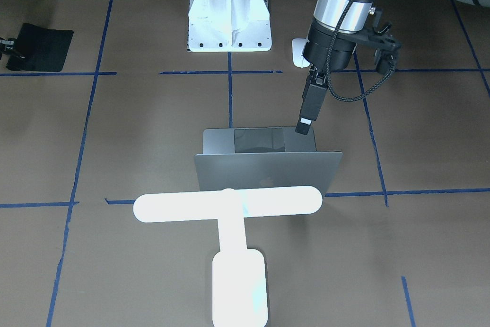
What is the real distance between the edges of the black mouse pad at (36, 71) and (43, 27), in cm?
16.1
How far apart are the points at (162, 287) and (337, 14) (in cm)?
65.7
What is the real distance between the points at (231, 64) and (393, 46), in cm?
61.3
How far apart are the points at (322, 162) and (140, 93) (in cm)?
58.5
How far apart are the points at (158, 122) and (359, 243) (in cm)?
62.3
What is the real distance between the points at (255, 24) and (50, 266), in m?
0.88
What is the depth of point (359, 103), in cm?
97.2
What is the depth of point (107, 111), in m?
0.92
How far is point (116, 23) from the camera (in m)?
1.06
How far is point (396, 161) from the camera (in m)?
0.90
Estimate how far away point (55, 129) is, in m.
0.89
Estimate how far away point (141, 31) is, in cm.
105.2
